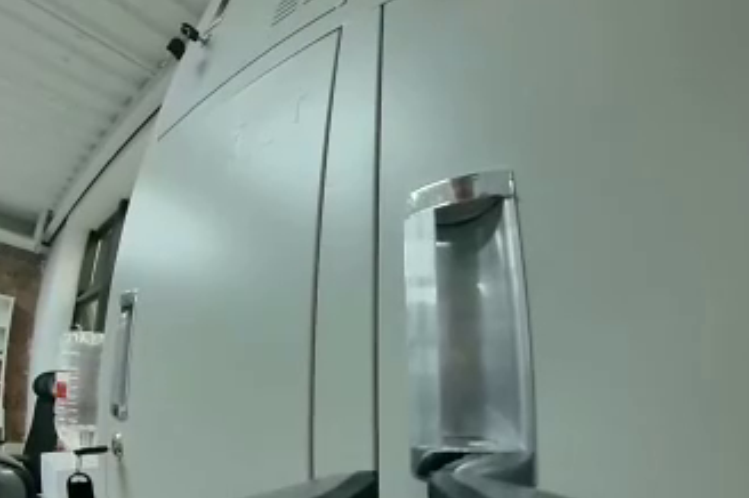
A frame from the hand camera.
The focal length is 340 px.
the shiny handle seen at (466, 323) size along longest axis = 9.6 centimetres
object width the shiny handle seen at (466, 323) = 4.1 centimetres
